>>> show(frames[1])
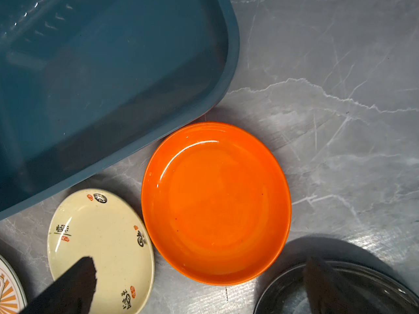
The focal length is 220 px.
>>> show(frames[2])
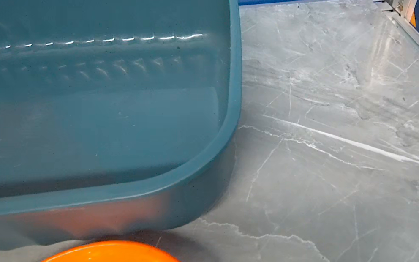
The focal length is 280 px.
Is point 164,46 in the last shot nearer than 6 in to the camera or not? No
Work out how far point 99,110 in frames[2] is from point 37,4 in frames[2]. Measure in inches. 5.5 in
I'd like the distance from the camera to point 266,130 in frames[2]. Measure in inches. 9.5 in
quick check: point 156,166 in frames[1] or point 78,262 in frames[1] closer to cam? Point 78,262 in frames[1]
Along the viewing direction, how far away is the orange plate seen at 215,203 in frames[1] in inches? 9.3 in
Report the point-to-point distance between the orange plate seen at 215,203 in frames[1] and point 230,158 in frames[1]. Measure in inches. 1.9 in
